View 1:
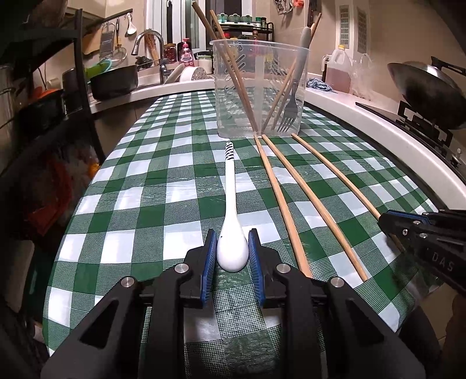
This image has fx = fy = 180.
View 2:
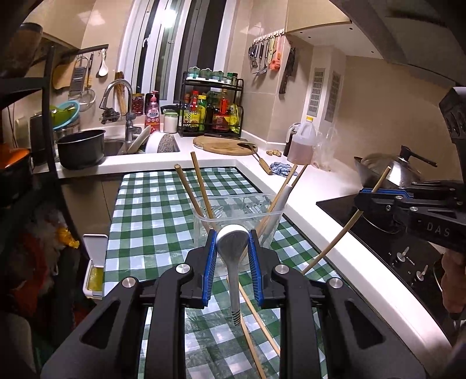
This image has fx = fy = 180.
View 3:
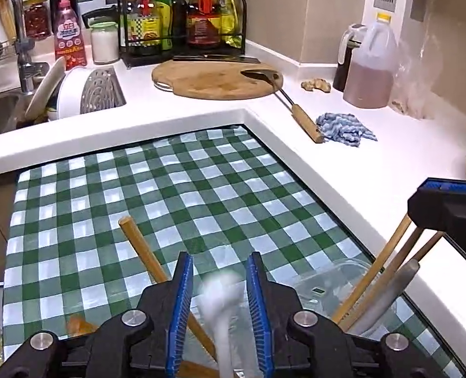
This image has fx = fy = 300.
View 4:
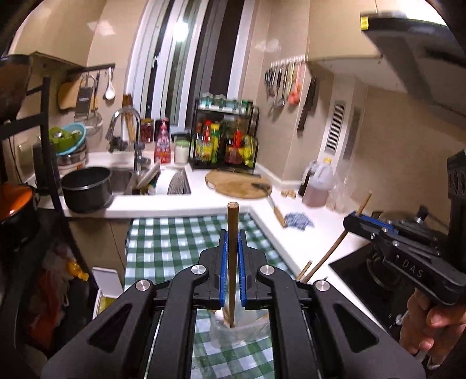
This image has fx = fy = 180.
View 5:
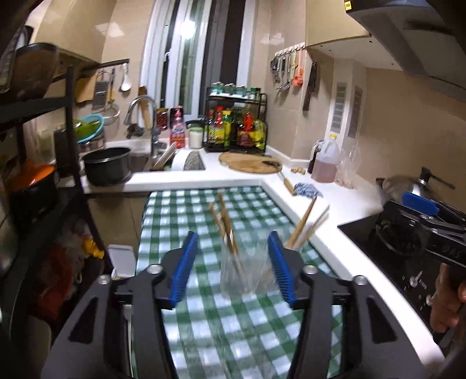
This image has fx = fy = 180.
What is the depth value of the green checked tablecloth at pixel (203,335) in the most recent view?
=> About 24.3 cm.
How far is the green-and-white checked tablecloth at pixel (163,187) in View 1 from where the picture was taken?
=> About 17.7 cm.
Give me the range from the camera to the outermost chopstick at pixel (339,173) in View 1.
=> About 19.2 cm.
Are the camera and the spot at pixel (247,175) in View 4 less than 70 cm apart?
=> No.
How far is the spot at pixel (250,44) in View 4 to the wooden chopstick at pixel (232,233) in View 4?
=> About 132.7 cm.
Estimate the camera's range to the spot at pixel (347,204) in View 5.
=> About 64.6 cm.
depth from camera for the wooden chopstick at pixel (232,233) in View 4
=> About 11.0 cm.
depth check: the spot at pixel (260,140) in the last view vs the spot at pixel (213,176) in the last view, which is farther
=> The spot at pixel (260,140) in the last view.
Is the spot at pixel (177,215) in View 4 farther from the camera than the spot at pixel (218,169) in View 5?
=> No.
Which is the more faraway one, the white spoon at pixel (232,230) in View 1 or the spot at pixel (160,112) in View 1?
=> The spot at pixel (160,112) in View 1.
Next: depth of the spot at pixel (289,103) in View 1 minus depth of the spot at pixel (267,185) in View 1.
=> About 7.0 cm.
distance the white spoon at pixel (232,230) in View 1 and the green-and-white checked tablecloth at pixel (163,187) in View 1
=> About 9.5 cm.
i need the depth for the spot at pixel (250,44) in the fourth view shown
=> About 93.5 cm.
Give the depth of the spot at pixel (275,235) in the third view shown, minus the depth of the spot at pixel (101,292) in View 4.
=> -22.1 cm.
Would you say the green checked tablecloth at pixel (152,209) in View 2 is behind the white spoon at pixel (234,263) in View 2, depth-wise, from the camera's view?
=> Yes.
